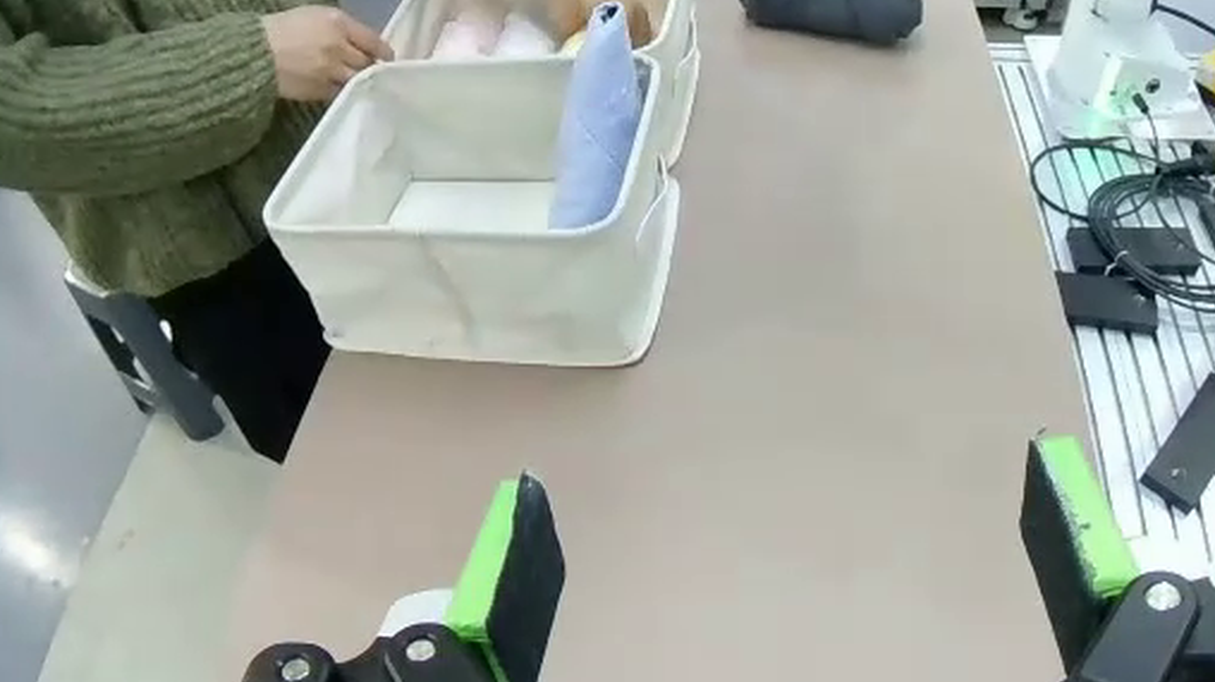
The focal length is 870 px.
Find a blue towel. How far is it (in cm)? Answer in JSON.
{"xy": [601, 113], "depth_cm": 64.5}
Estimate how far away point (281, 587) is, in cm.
52.3
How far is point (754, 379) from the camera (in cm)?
63.3
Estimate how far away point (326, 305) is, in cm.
63.7
